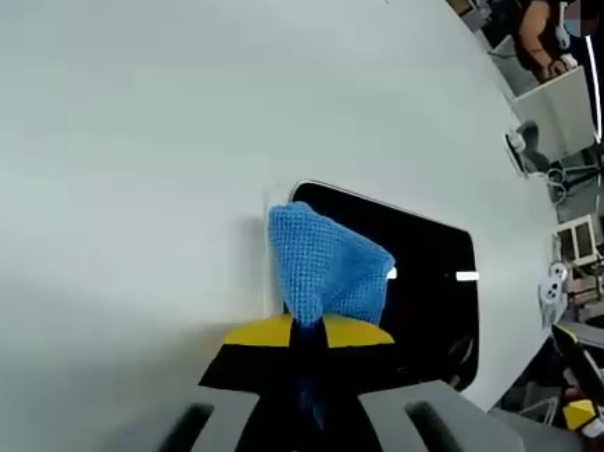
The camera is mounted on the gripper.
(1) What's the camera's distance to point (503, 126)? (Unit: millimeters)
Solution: 611
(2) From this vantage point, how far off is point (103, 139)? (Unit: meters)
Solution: 0.109
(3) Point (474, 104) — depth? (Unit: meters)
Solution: 0.460
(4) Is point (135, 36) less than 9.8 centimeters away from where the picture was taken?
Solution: No.
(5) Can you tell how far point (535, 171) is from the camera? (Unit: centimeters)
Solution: 63.8
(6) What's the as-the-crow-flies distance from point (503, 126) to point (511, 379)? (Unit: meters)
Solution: 0.611
